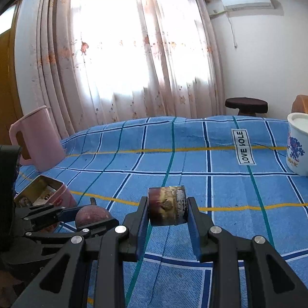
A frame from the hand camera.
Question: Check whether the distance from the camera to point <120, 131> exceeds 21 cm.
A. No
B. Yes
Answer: B. Yes

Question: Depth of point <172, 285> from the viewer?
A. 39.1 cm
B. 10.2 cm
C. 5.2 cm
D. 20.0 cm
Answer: B. 10.2 cm

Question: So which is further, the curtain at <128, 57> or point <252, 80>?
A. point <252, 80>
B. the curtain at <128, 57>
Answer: A. point <252, 80>

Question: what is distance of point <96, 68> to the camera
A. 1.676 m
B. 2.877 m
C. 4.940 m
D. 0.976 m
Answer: D. 0.976 m

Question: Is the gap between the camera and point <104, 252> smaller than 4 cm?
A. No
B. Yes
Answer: A. No

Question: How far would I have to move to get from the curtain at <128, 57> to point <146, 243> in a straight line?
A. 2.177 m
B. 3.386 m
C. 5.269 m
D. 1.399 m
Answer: D. 1.399 m

